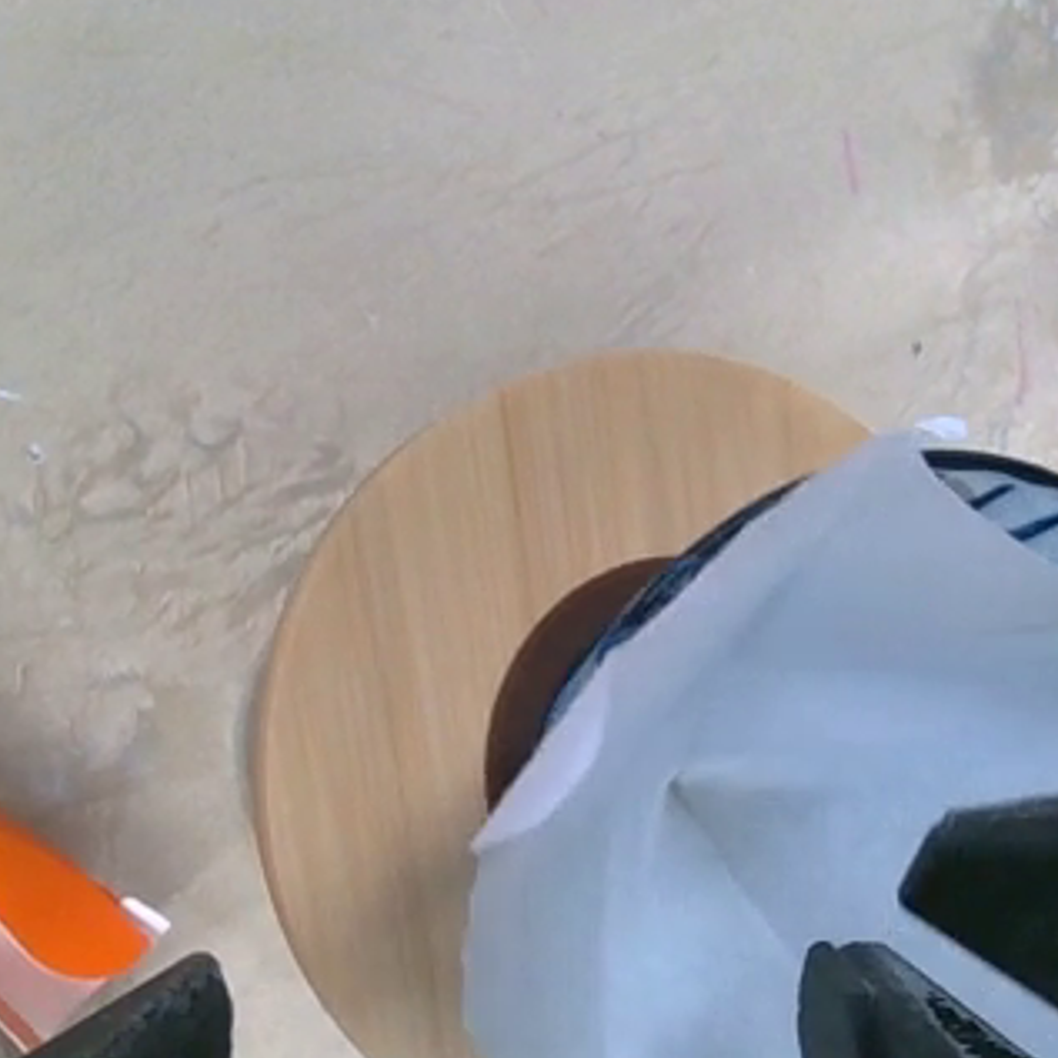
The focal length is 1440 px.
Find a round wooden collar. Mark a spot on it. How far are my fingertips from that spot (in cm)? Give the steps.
Where the fingertips would meet: at (539, 969), depth ≈ 14.8 cm
Round wooden collar: at (599, 462), depth ≈ 20.0 cm
Forward = object depth − fingertip depth = 20.0 − 14.8 = 5.2 cm
Right of the fingertips ≈ 0.5 cm
Down from the fingertips ≈ -6.2 cm
Straight-line distance = √(forward² + right² + down²) = √(5.2² + 0.5² + (-6.2)²) = 8.1 cm
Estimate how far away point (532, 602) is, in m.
0.197
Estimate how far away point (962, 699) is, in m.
0.133
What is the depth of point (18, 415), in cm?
29.9
